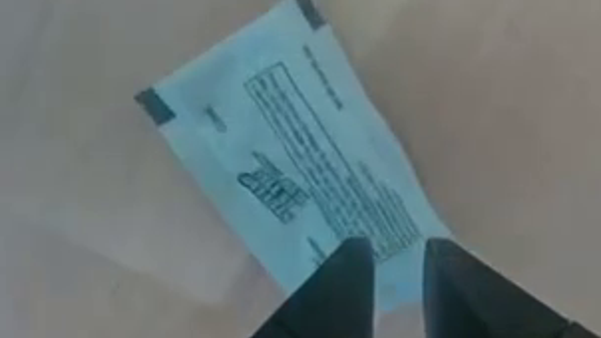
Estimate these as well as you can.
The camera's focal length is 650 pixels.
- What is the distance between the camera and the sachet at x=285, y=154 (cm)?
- 10.9cm
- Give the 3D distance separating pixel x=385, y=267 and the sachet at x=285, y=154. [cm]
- 2.8cm
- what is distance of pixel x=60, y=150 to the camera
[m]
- 0.109m
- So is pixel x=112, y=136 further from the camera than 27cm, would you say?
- nope
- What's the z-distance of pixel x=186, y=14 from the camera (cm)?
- 10.3cm
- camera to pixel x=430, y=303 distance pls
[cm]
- 9.6cm
